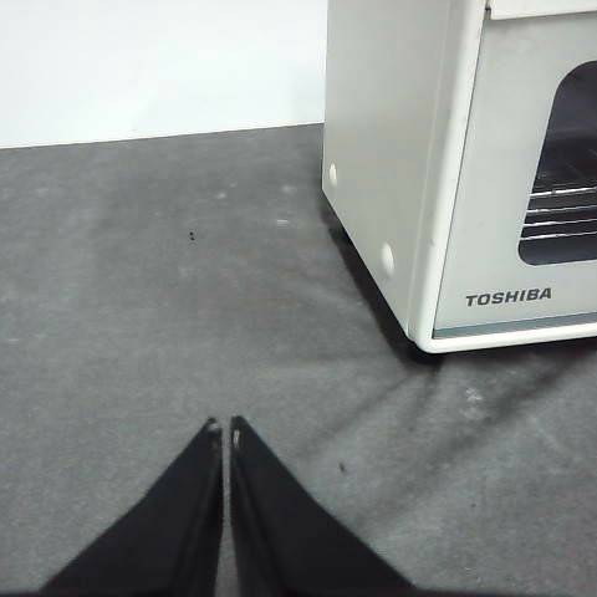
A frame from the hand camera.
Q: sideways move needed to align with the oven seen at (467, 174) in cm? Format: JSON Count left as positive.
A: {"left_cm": -9.6}
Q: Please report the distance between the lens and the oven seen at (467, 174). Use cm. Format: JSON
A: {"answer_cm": 22.8}
